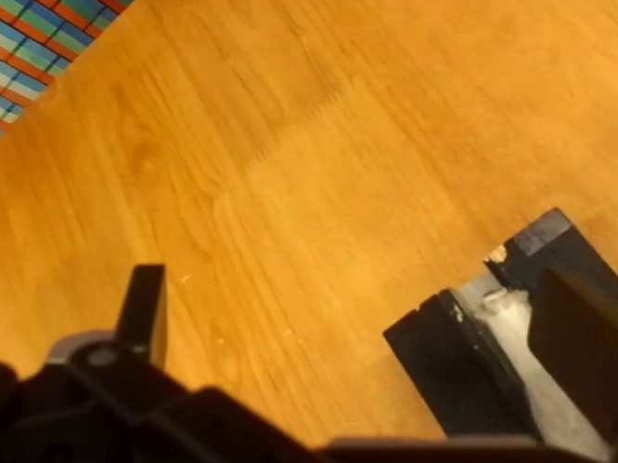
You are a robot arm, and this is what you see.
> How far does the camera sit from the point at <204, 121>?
approximately 36.8 cm
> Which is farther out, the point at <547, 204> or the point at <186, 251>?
the point at <186, 251>
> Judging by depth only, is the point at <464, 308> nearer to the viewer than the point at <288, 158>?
yes
